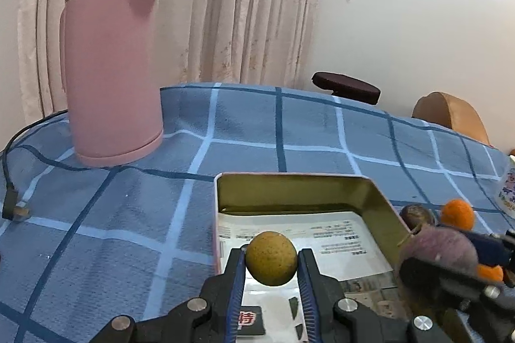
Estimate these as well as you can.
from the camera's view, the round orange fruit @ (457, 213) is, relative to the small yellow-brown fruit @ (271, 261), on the right.
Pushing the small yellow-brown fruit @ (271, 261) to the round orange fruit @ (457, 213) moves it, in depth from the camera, farther
